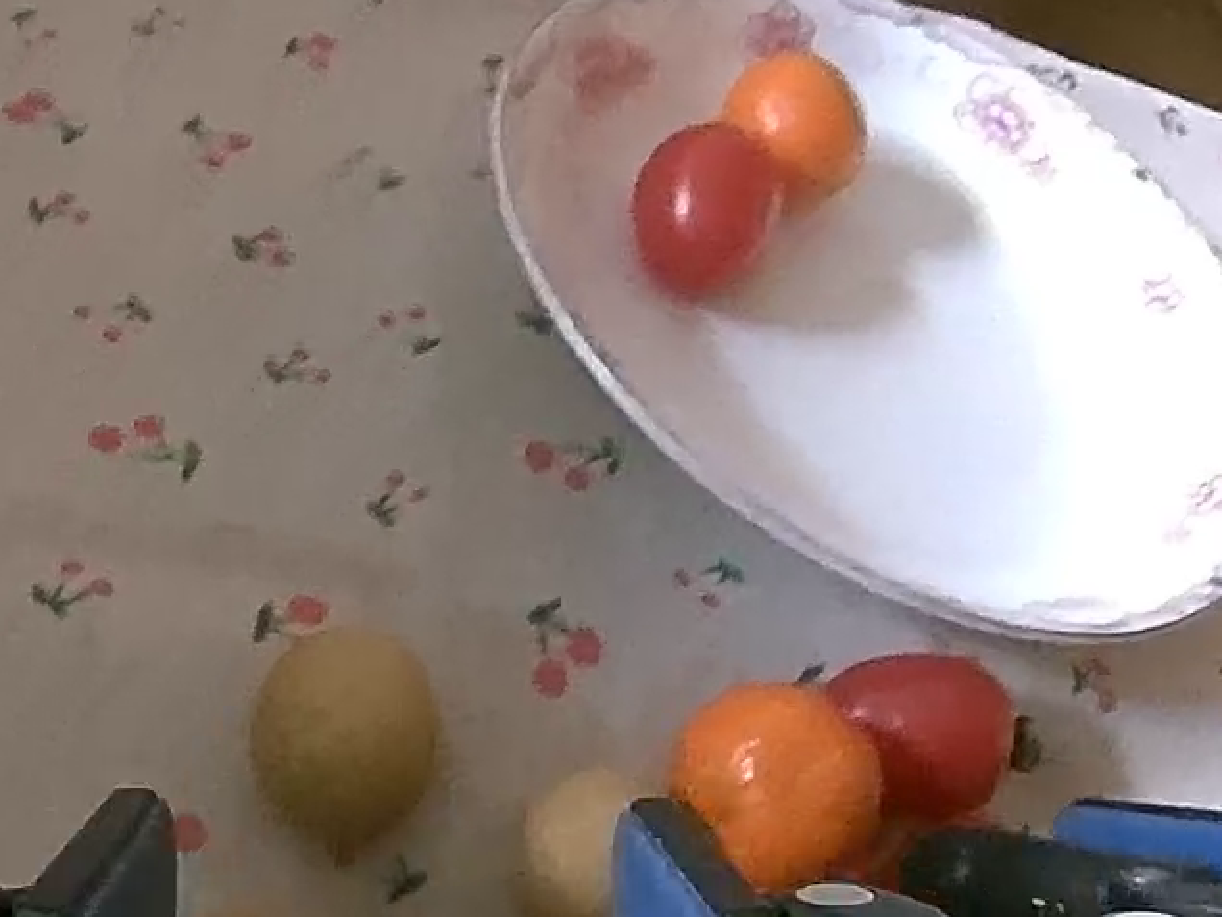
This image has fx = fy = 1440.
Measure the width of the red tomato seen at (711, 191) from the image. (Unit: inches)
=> Approximately 1 inch.
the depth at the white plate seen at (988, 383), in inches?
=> The white plate seen at (988, 383) sits about 12 inches away.
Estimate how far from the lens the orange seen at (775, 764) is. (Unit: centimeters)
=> Its depth is about 21 centimeters.
